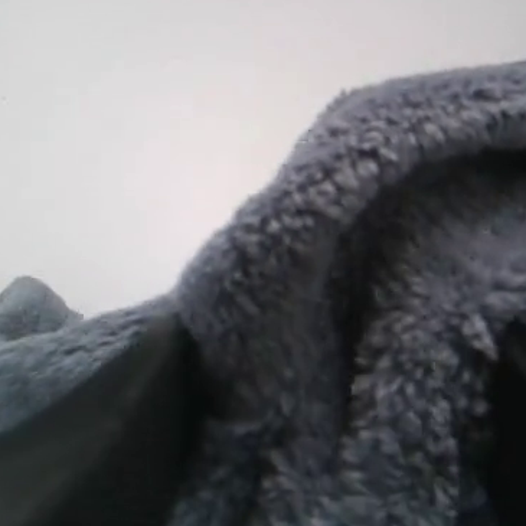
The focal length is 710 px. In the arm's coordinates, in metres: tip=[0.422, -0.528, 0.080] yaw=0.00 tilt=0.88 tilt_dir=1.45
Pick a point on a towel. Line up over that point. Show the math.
Towel: pixel (447, 221)
Spot straight below the gripper: (338, 390)
Offset right in the image ≈ 0.014 m
Offset up in the image ≈ 0.020 m
Image right, in the arm's axes = (cos(yaw), sin(yaw)) = (cos(0.00), sin(0.00)) = (1.000, 0.000)
Image up, in the arm's axes = (-sin(yaw), cos(yaw)) = (0.000, 1.000)
Move = offset right * image right + offset up * image up = 0.014 * (1.000, 0.000) + 0.020 * (0.000, 1.000) = (0.014, 0.020) m
Target = tip + move = (0.422, -0.528) + (0.014, 0.020) = (0.436, -0.508) m
Distance to move = sqrt(0.014^2 + 0.020^2) = 0.024 m
Already lined up (within 0.02 m)? 0.024 >= 0.02, so no
